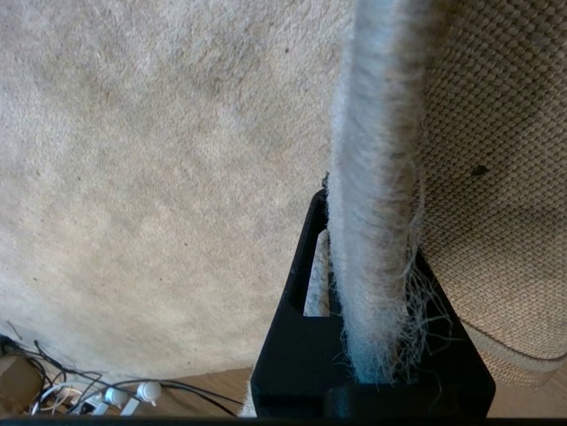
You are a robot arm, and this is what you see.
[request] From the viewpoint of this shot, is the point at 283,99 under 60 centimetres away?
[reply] yes
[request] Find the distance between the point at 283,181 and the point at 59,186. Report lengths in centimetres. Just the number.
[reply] 29.0
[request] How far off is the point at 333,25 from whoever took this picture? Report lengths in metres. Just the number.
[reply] 0.219
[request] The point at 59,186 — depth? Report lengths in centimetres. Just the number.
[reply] 46.0
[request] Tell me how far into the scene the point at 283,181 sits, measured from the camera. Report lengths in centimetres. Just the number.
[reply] 31.8
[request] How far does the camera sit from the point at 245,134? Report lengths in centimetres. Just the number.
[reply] 30.0
